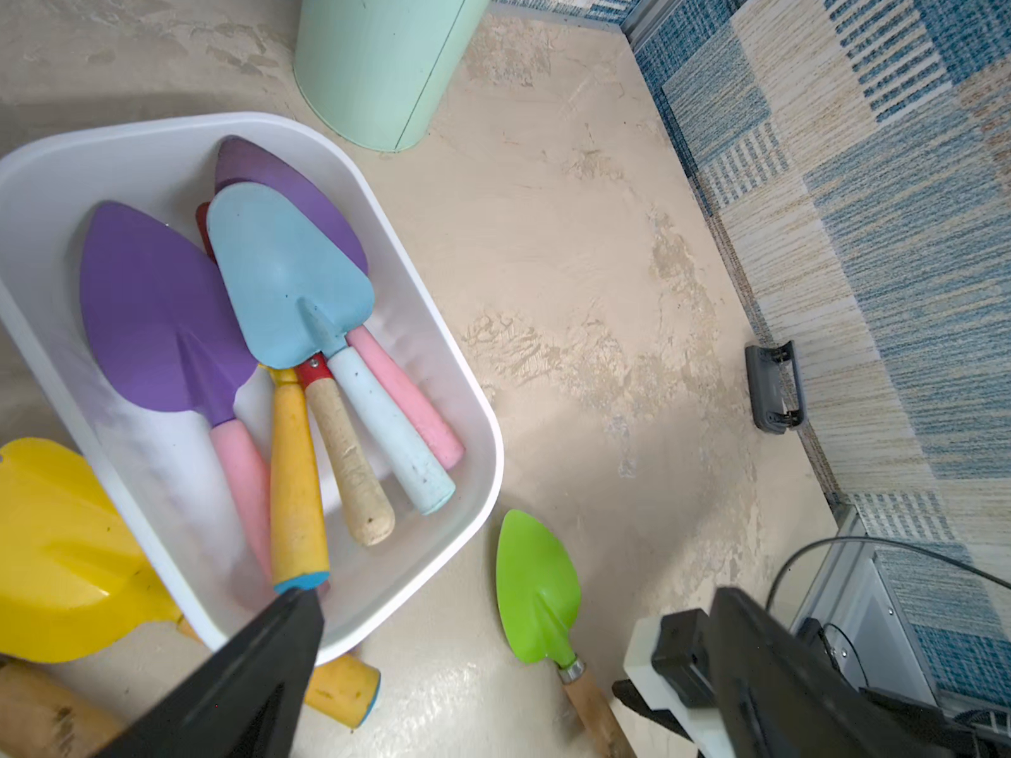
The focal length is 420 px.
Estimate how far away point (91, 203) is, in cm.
20.5
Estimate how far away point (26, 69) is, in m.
0.231
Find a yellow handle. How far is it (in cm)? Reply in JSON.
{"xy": [298, 525], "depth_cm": 20.6}
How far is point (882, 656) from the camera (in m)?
0.547
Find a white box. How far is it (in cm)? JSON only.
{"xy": [146, 164], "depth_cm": 21.0}
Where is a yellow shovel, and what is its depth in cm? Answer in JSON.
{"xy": [45, 582], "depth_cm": 18.3}
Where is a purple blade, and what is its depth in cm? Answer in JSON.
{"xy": [167, 345], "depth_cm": 22.5}
